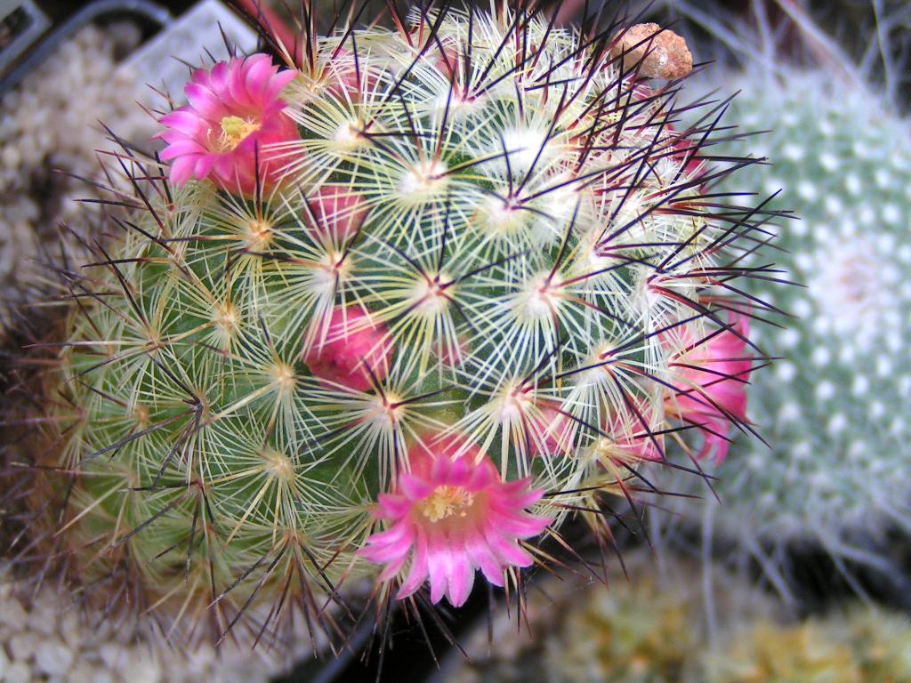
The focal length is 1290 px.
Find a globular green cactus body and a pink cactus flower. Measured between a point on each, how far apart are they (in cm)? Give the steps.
Globular green cactus body: pixel (383, 319), depth ≈ 10.1 cm
Pink cactus flower: pixel (453, 522), depth ≈ 10.5 cm
Gap across the image ≈ 1.7 cm
Depth gap = 10.5 - 10.1 = 0.4 cm
Total distance = sqrt(gap across the image^2 + depth gap^2) = sqrt(1.7^2 + 0.4^2) = 1.7 cm
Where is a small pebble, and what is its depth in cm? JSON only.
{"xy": [653, 52], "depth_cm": 11.8}
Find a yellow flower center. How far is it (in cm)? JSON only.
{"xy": [447, 502], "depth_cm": 10.4}
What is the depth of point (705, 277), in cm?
12.0
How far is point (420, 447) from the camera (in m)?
0.105
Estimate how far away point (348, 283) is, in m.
0.103
